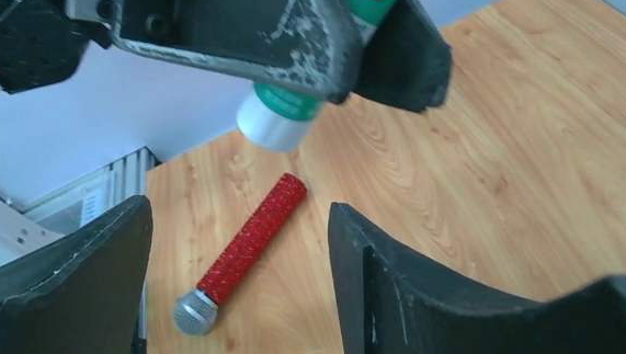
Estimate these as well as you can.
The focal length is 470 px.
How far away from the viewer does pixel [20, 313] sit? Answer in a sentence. I'd estimate 0.064 m.
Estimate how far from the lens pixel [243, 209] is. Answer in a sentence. The camera is 0.657 m from pixel [243, 209].
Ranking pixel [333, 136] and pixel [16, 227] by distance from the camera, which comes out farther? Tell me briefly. Farther: pixel [333, 136]
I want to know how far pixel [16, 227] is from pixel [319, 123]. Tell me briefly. Roughly 0.421 m.
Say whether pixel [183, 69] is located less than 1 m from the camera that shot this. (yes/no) Yes.
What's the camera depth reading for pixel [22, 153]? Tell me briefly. 0.761 m or so.
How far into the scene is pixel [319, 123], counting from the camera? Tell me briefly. Around 0.702 m.
